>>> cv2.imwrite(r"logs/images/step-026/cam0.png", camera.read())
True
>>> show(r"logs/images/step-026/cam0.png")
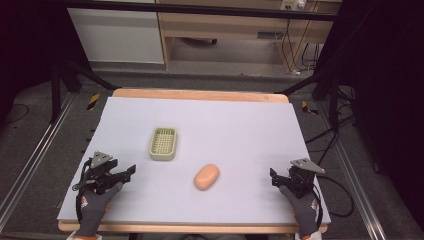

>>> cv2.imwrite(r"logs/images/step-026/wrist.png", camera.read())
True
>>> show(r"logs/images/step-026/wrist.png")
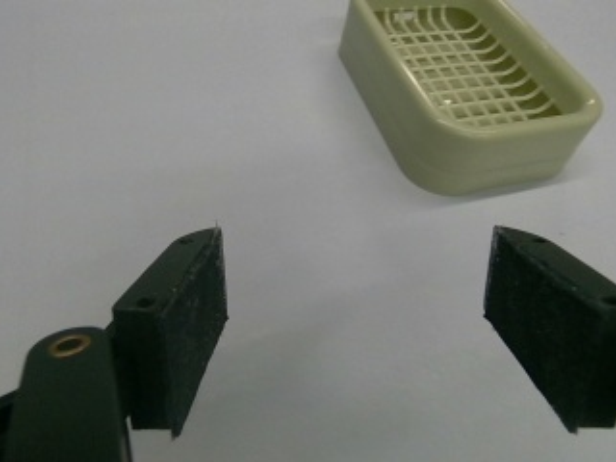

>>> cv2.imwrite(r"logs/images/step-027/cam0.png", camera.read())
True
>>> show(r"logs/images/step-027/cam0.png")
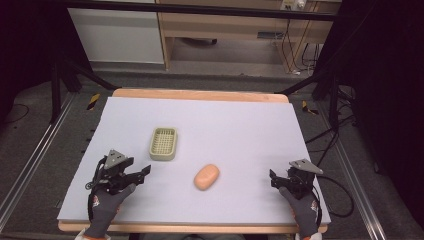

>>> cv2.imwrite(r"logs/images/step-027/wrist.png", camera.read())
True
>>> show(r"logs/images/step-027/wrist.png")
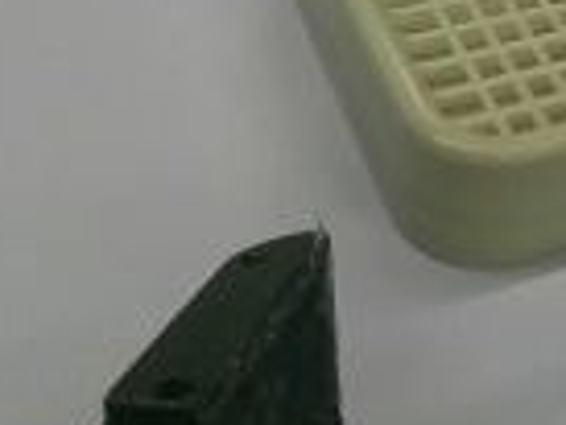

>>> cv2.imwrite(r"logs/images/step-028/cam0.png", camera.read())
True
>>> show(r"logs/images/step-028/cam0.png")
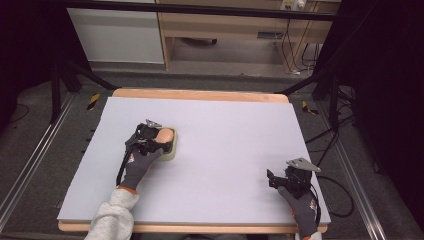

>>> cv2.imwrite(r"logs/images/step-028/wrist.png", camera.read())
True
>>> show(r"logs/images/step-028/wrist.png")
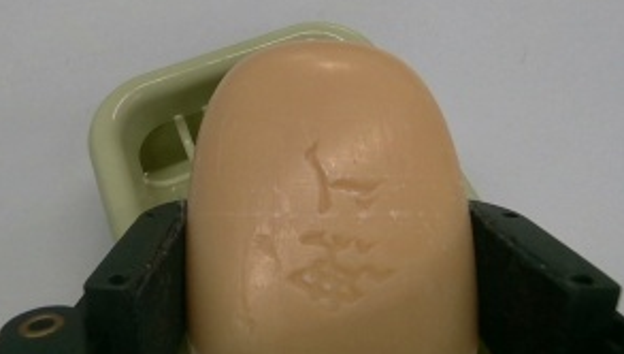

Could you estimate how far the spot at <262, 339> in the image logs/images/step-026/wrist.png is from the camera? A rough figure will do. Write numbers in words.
fourteen centimetres
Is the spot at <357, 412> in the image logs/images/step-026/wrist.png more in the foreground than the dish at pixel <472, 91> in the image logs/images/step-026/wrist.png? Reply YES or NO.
YES
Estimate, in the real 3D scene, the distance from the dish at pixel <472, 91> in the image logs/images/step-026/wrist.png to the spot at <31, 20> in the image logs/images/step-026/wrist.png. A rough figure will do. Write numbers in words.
twenty-four centimetres
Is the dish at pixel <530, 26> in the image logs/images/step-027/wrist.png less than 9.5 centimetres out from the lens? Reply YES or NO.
NO
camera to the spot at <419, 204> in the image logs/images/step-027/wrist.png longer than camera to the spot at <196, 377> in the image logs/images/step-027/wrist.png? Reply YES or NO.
YES
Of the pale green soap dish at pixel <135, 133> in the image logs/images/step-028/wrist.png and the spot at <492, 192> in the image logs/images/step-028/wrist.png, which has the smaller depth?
the pale green soap dish at pixel <135, 133> in the image logs/images/step-028/wrist.png
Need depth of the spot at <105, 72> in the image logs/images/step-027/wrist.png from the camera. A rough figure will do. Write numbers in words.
twenty-three centimetres
